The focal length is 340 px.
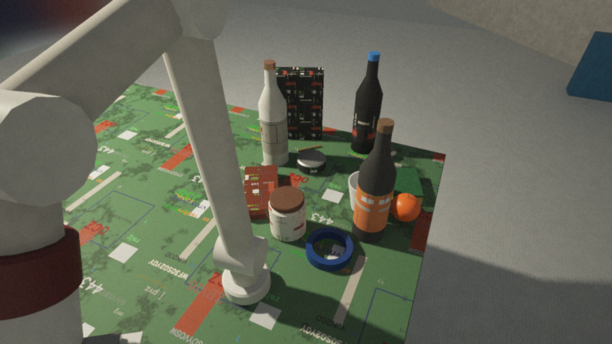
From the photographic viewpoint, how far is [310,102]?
1.036 metres

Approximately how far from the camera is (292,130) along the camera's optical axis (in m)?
1.100

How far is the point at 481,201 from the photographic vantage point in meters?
2.060

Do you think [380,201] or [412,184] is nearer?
[380,201]

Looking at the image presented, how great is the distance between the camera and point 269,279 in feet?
2.253

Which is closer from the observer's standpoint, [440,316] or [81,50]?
[81,50]

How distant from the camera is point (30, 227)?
0.229 m

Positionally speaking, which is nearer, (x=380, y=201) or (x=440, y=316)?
(x=380, y=201)

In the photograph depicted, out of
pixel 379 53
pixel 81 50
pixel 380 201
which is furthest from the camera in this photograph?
pixel 379 53

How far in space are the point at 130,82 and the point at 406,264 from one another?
0.648m

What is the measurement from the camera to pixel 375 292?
0.695 m

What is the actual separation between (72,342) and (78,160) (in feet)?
0.460

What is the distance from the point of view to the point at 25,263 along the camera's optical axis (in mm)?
223

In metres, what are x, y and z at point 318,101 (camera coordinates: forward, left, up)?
(1.033, -0.038, 0.212)

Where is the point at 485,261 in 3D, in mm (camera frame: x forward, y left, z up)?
(1726, -899, -447)

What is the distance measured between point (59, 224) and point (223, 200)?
0.259 meters

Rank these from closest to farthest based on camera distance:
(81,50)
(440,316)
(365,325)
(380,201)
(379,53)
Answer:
(81,50)
(365,325)
(380,201)
(379,53)
(440,316)

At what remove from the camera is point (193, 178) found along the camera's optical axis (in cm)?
97.3

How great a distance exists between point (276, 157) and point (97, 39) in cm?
74.0

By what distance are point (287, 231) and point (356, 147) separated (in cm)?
40.4

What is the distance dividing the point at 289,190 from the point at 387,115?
88.89 inches

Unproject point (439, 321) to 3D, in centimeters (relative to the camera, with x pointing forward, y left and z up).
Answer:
(148.3, -57.5, -64.6)

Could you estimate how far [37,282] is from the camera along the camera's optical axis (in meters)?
0.230
